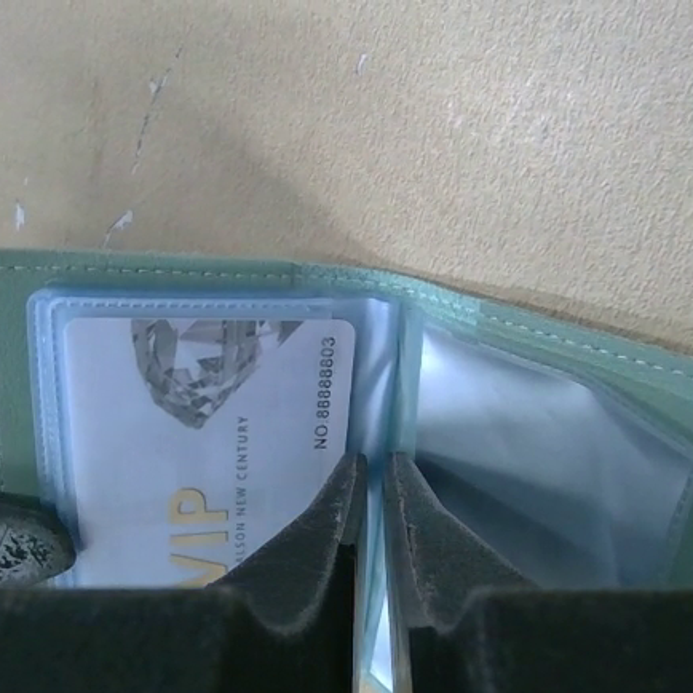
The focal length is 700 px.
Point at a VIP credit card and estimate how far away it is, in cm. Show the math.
Location: (206, 399)
Endpoints: (67, 452), (342, 452)
Size in the image = 342 - 67 = 275 px
Actual size: about 5.4 cm
Distance = focal length * actual size / size in the image = 700 * 5.4 / 275 = 13.7 cm
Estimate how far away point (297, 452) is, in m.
0.144
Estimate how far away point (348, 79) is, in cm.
13.8
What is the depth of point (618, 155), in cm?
11.3
